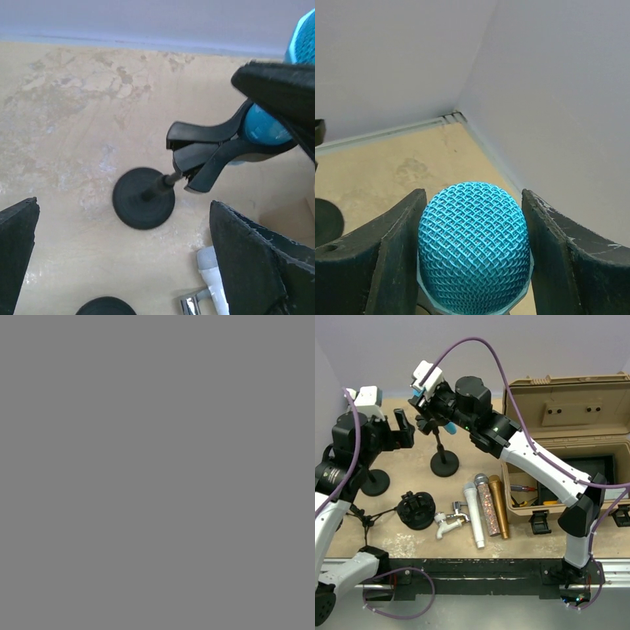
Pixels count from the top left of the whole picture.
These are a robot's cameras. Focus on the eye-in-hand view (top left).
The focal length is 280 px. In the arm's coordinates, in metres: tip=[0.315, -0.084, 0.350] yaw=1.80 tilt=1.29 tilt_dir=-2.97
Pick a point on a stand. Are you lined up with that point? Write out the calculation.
Stand: pixel (144, 197)
Spot straight below the gripper: (93, 264)
Gap right in the image ≈ 0.079 m
Gap up in the image ≈ 0.111 m
Image right, in the arm's axes = (cos(yaw), sin(yaw)) = (cos(1.80), sin(1.80)) = (-0.227, 0.974)
Image up, in the arm's axes = (-sin(yaw), cos(yaw)) = (-0.974, -0.227)
Move = gap right · image right + gap up · image up = 0.079 · (-0.227, 0.974) + 0.111 · (-0.974, -0.227) = (-0.126, 0.052) m
New position = tip + move = (0.315, -0.084) + (-0.126, 0.052) = (0.189, -0.032) m
Distance to move = √((-0.126)² + 0.052²) = 0.136 m
Lined up (within 0.02 m)? 0.136 ≥ 0.02, so no
